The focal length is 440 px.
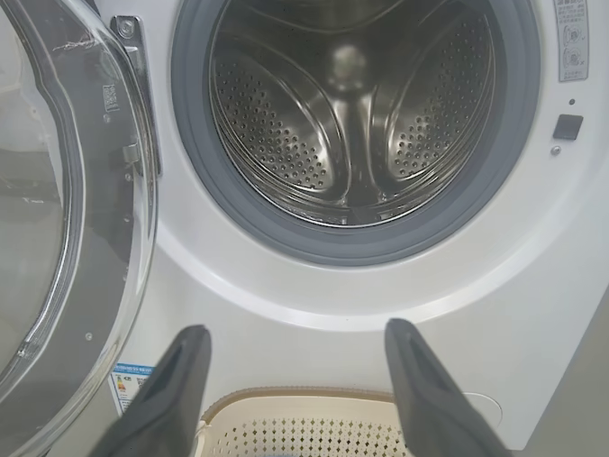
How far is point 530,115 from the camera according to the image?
15.71 inches

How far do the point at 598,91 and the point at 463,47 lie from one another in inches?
4.82

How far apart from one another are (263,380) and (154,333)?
14.6 cm

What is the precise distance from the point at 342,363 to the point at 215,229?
22.2 centimetres

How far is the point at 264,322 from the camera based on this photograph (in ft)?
1.660

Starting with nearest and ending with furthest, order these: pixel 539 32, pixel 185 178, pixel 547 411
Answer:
pixel 539 32 → pixel 185 178 → pixel 547 411

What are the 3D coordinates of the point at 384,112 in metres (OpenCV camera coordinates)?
(0.078, -0.113, 0.441)

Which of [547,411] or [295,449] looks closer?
[295,449]

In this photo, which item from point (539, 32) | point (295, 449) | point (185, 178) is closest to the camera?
point (539, 32)

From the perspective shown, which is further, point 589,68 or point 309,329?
point 309,329

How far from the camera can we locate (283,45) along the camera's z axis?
0.415m

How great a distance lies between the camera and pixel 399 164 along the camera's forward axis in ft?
1.499

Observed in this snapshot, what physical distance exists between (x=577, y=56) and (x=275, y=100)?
267 millimetres

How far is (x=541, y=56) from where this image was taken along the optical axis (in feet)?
1.237

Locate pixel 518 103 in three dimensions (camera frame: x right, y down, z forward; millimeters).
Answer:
(187, -109, 393)

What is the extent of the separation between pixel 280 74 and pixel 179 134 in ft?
0.365

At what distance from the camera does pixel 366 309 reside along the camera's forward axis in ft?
1.669

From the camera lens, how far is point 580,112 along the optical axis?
15.48 inches

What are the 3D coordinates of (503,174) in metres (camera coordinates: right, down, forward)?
(0.189, -0.051, 0.426)

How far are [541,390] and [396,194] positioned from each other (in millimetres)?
313

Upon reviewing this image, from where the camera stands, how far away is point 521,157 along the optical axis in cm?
42.0

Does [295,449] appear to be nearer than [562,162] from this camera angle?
No

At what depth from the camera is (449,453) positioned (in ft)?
0.234
